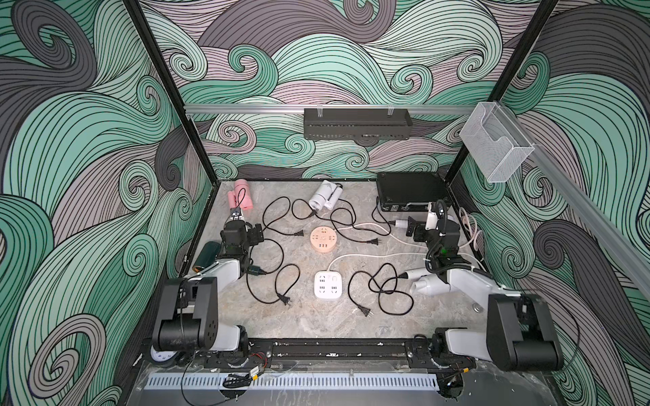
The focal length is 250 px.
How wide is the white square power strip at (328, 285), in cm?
10.1
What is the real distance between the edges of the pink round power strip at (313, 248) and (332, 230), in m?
0.109
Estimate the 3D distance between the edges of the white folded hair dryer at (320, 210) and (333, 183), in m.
0.157
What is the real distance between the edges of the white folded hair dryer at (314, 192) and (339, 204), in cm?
12.2
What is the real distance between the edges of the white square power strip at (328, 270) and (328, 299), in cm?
9.6
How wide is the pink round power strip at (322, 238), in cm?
10.7
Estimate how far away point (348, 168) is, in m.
1.232
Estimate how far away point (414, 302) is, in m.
0.844
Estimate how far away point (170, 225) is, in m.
0.928
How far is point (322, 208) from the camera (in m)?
1.097
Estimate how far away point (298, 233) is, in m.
1.020
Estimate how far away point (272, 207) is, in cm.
112.8
